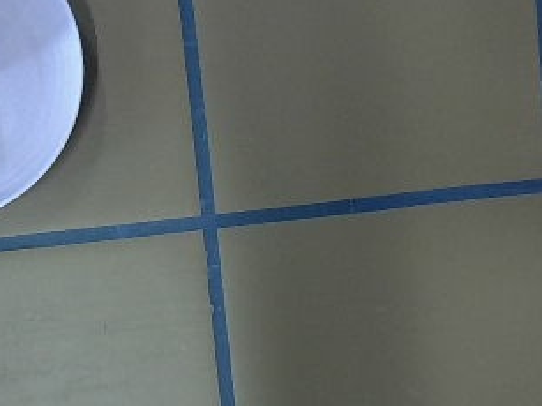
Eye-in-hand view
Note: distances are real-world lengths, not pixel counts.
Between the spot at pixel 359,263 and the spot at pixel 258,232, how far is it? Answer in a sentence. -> Measured in 3D, the distance from the spot at pixel 258,232 to the spot at pixel 359,263 is 2.9in.
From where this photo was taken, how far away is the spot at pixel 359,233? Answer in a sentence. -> In this image, the depth of the spot at pixel 359,233 is roughly 22.2in.
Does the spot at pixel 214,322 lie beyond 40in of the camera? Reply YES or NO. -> NO
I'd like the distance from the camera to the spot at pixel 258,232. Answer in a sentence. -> Measured from the camera, the spot at pixel 258,232 is 22.0in away.
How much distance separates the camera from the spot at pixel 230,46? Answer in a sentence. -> Relative to the camera, the spot at pixel 230,46 sits at a depth of 21.8in.
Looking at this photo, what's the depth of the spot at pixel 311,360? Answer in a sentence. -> From where the picture was taken, the spot at pixel 311,360 is about 22.2in away.
